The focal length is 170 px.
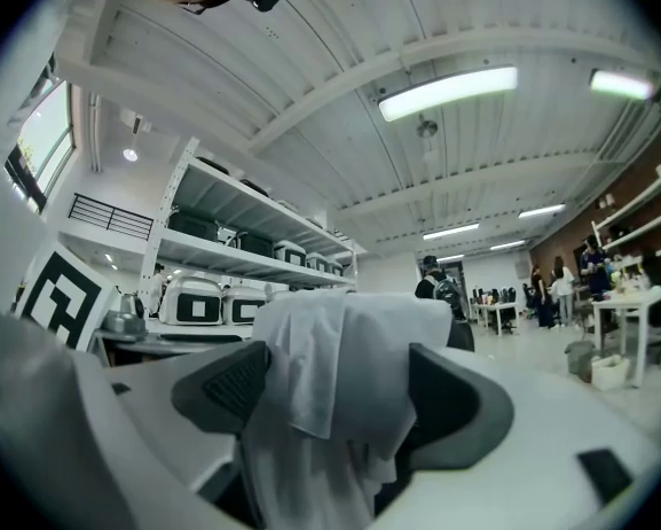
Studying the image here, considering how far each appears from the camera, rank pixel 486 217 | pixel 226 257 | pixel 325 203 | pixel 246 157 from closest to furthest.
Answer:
1. pixel 226 257
2. pixel 246 157
3. pixel 325 203
4. pixel 486 217

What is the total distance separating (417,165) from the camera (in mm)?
1959

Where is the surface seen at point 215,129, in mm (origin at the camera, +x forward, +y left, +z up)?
(1195, 1104, 1278)

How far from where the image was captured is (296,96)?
1.128 meters

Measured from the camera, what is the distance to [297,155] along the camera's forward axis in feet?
6.003

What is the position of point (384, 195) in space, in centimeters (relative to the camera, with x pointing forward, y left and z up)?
(262.3, -88.3, 113.2)

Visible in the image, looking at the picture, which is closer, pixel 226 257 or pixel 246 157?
pixel 226 257

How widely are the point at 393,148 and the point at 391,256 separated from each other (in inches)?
143.63

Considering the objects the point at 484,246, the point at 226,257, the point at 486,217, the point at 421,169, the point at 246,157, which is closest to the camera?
the point at 226,257

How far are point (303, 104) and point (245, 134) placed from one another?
76.2 centimetres

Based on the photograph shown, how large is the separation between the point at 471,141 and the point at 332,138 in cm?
168.1

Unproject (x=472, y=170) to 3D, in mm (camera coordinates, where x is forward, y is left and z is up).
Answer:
(1863, -2063, 1350)

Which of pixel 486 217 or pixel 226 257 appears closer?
pixel 226 257

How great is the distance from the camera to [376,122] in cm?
140.0

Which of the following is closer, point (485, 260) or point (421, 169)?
point (421, 169)

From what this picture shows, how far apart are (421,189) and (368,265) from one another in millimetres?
3304

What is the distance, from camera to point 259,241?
1.150 metres

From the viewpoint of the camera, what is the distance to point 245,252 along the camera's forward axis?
3.171 feet

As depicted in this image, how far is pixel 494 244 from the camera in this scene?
356.7cm

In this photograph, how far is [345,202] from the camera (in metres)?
2.870

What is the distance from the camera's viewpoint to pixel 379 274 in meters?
5.169

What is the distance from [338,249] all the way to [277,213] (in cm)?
103.4

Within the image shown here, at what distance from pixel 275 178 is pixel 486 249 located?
532.1cm
